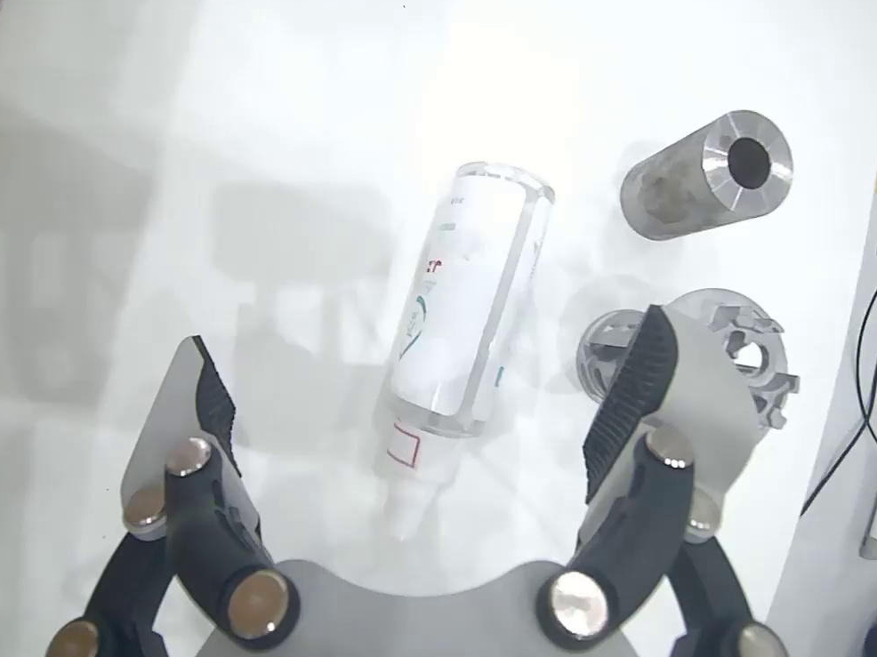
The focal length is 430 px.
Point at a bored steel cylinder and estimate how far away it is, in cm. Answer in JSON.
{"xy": [702, 184], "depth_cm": 14.5}
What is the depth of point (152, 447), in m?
0.086
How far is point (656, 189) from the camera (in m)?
0.168
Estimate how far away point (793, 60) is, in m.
0.204
